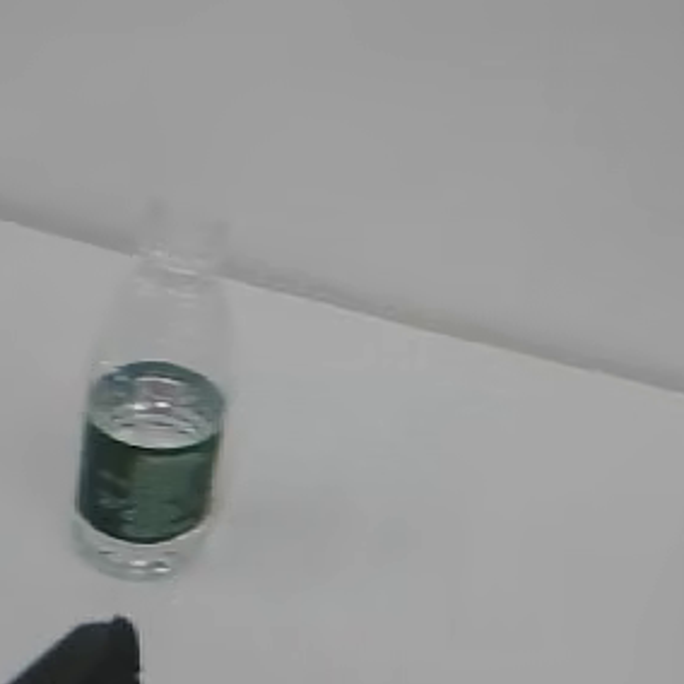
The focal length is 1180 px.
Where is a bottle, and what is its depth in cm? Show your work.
Position in the image: (155, 422)
Edges: (90, 384), (224, 399)
Apparent size = √((224 - 90)² + (399 - 384)²) = 135 px
Physical size ≈ 5.3 cm
Distance = focal length · physical size / apparent size = 1180 · 5.3 / 135 = 46.3 cm
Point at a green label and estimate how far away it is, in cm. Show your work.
Position in the image: (143, 494)
Edges: (81, 480), (213, 490)
Apparent size = √((213 - 81)² + (490 - 480)²) = 132 px
Physical size ≈ 5.3 cm
Distance = focal length · physical size / apparent size = 1180 · 5.3 / 132 = 47.4 cm
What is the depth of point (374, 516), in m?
0.593
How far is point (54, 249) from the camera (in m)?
0.706
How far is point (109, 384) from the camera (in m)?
0.452
